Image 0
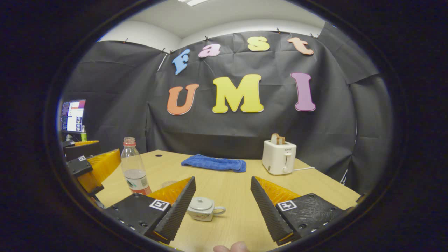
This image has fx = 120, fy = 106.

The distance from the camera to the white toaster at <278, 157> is 17.5 inches.
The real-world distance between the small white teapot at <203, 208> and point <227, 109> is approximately 27.0 inches.
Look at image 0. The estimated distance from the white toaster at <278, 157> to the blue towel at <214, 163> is 14.0 inches.
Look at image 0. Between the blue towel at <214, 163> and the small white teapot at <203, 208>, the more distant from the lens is the blue towel.
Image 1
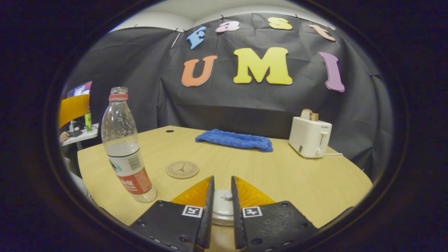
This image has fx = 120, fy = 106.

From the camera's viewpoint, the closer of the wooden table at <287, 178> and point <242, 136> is the wooden table at <287, 178>.
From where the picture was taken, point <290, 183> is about 8.5 inches away.
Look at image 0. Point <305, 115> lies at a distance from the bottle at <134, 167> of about 32.7 inches.
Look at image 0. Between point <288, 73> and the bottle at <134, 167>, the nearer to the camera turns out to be the bottle at <134, 167>.
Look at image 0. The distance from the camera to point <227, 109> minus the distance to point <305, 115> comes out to 7.8 inches.
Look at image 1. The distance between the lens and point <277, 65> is 19.9 inches.
